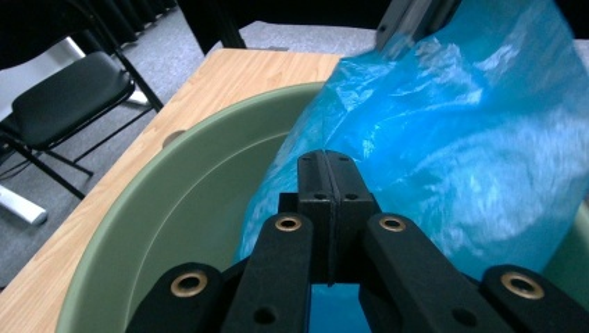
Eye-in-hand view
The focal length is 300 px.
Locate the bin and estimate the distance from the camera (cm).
x=181, y=208, 19cm
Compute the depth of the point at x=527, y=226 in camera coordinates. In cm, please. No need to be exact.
10
